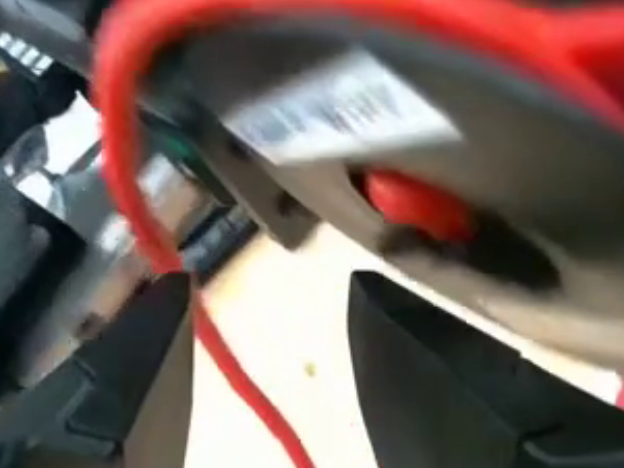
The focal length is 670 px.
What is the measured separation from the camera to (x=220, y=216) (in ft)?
1.992

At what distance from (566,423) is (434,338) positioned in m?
0.021

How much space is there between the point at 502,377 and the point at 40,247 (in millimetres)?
74

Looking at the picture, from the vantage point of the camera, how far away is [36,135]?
225.3cm

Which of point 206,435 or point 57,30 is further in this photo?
point 206,435

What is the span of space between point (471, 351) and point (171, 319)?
35mm

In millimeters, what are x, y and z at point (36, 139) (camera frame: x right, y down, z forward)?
(-979, -333, 2259)

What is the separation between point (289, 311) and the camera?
520 mm

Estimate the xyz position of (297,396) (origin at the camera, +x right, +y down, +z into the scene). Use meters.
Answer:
(-0.012, 0.110, 0.472)

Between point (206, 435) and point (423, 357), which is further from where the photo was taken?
point (206, 435)

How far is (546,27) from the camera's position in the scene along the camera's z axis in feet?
0.201

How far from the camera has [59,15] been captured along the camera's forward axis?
11.6 cm

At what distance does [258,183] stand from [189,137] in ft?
0.051

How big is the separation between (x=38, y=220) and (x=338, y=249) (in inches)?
16.37

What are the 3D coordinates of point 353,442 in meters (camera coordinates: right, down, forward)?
(0.023, 0.125, 0.425)

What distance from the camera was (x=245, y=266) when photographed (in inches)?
22.89

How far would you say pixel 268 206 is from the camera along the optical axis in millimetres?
122

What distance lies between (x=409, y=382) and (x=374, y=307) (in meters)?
0.013

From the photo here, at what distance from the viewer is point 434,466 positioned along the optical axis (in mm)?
84

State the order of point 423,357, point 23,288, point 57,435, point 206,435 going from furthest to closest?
1. point 206,435
2. point 23,288
3. point 423,357
4. point 57,435

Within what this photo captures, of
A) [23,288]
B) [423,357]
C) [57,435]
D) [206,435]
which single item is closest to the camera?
[57,435]

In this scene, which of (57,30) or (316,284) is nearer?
(57,30)

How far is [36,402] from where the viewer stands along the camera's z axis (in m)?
0.061
